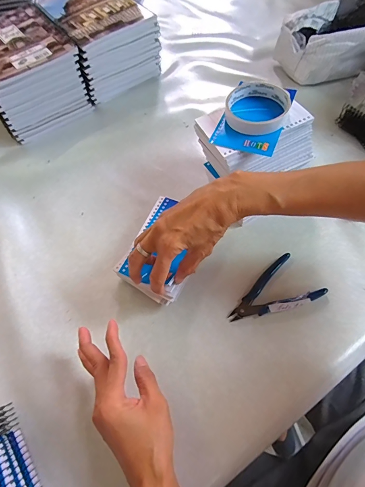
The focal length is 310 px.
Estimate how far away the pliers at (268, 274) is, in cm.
39.7
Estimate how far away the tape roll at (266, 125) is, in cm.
40.0
